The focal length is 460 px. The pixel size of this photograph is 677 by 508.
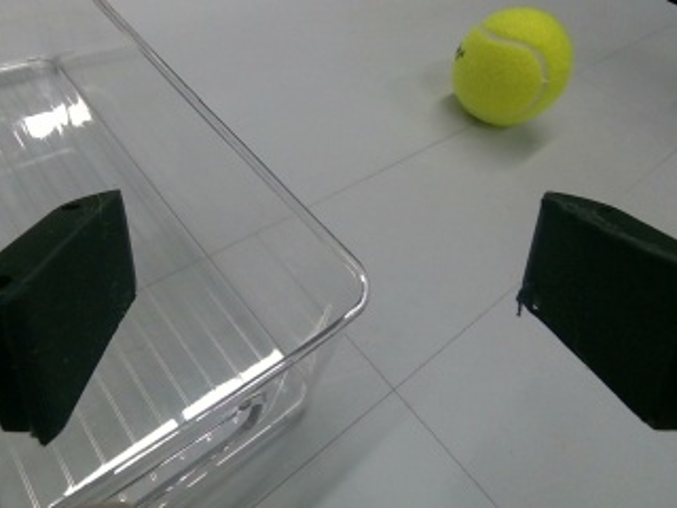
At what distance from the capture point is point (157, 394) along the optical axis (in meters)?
0.156

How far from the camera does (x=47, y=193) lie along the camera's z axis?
0.196 metres

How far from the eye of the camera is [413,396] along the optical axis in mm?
180

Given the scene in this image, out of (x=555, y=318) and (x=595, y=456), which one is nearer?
(x=555, y=318)

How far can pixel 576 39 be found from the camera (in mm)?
422

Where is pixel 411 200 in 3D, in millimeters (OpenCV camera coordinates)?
(38, -29, 248)

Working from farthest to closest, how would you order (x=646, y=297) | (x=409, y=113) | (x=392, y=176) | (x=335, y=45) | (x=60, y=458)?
(x=335, y=45), (x=409, y=113), (x=392, y=176), (x=60, y=458), (x=646, y=297)

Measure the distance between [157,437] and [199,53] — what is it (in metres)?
0.239

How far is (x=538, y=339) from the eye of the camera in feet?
0.689

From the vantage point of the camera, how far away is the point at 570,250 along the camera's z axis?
0.085m

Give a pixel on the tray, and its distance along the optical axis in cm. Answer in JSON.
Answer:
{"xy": [66, 172], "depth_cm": 20.6}

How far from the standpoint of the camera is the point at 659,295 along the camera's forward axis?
0.071m

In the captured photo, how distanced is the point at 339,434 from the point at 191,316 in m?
0.072

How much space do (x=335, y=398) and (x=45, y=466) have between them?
3.85 inches

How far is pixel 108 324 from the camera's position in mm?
84

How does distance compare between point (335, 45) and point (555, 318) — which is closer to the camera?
point (555, 318)

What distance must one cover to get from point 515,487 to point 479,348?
5.4 cm

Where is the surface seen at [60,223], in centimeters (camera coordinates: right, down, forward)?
(-4.8, -0.5, 7.5)

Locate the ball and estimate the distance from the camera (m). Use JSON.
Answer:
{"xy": [513, 64], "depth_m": 0.261}
